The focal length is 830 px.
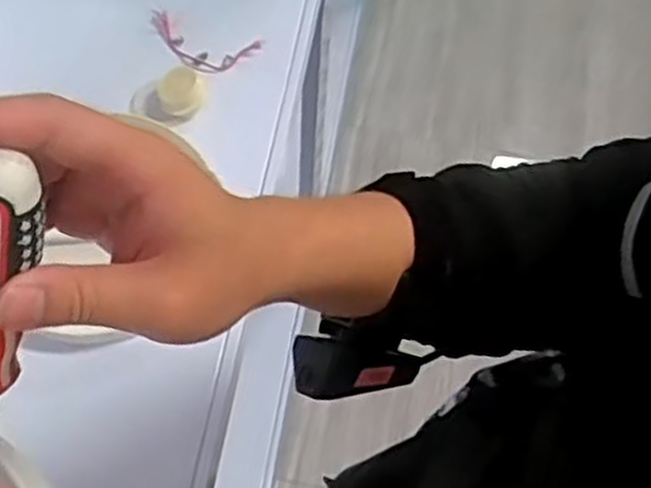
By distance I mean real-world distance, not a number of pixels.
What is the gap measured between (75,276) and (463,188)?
221mm

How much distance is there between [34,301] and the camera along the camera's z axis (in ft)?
0.934

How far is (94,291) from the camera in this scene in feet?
0.967

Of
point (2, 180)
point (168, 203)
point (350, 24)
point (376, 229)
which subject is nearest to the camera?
point (2, 180)

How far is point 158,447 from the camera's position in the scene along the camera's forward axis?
739 millimetres

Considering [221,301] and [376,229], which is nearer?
[221,301]

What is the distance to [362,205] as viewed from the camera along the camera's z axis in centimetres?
39.9

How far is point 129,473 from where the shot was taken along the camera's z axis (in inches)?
28.41

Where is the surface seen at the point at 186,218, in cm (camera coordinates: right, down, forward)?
(-5.1, -0.9, 30.3)

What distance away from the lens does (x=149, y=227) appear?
30.1 cm

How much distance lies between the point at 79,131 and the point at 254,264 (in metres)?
0.088

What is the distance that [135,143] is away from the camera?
29.6 cm

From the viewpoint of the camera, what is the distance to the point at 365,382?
0.438m

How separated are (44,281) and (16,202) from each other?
33mm

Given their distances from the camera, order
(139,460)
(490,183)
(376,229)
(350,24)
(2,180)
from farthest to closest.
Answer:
(350,24) > (139,460) > (490,183) > (376,229) > (2,180)

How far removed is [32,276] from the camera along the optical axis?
0.286m

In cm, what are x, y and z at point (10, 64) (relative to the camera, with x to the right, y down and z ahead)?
(-34.8, -19.9, 90.3)

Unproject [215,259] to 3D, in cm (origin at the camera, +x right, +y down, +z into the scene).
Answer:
(-4.2, 0.6, 31.3)

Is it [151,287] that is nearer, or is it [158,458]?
[151,287]

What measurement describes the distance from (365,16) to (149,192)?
1.673 meters

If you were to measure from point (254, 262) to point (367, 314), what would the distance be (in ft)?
0.324

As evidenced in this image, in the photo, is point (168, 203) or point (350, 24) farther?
point (350, 24)
